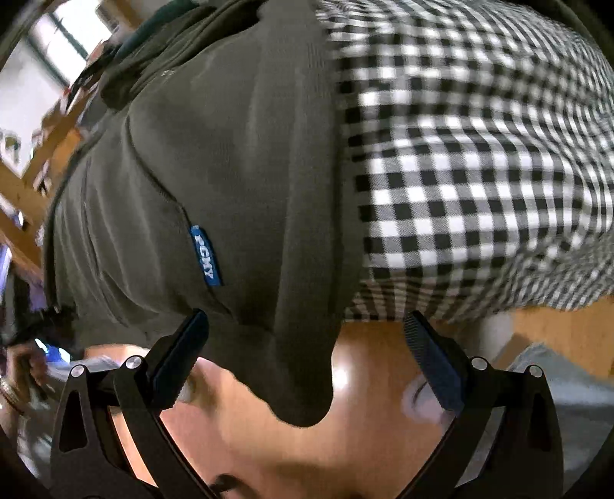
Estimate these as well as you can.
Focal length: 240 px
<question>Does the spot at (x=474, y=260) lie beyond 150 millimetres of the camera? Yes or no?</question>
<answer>No</answer>
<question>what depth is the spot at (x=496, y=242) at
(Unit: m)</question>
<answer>About 0.098 metres</answer>
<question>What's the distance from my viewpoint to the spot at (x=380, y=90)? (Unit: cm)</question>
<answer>About 10.5 centimetres</answer>
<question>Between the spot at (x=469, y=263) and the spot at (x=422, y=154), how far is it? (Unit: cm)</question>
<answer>About 6.3 centimetres</answer>
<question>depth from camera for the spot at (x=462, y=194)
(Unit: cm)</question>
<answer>About 10.2 centimetres</answer>
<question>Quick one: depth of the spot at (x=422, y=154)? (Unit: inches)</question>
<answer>About 4.2 inches</answer>
